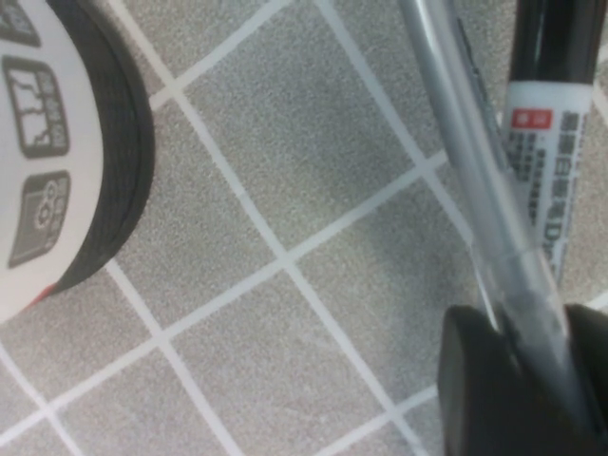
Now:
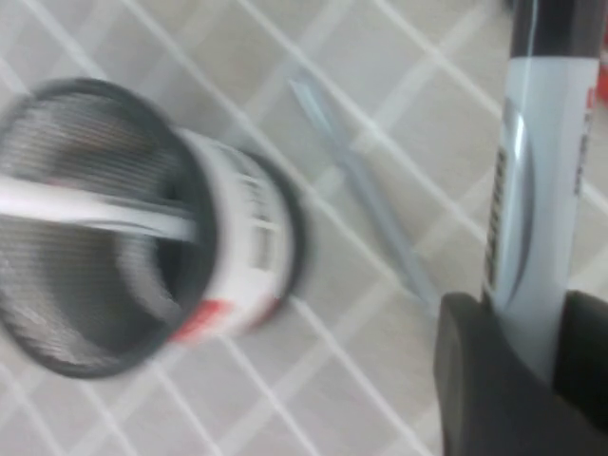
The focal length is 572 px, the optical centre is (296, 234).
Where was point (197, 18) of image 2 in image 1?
out of view
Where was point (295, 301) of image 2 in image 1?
[107, 262]
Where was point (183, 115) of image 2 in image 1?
out of view
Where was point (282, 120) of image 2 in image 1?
out of view
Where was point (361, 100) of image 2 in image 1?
out of view
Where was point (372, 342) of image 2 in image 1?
[235, 343]
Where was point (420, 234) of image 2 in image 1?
[340, 180]
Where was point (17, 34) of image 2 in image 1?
out of view
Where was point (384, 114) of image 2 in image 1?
out of view
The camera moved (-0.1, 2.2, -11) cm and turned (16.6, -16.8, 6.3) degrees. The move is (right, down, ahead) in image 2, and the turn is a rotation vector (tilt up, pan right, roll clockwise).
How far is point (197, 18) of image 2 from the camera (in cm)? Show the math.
In image 1: out of view, so can't triangulate
Estimated depth ≈ 28.3 cm
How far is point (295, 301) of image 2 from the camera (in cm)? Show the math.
In image 1: (107, 262)
Lens distortion: small
Without the rotation = (107, 262) rotated by (-16.6, 16.8, -6.3) degrees = (290, 442)
Shift in y = 442 - 301 = 141 px
Pixels from centre = 442 - 234 = 208 px
Depth = (focal length × move down - pixels from centre × move ahead) / shift = (572 × 2.2 - 208 × (-11)) / 141 = (1258.4 - (-2288)) / 141 = 3546.4 / 141 = 25.2 cm
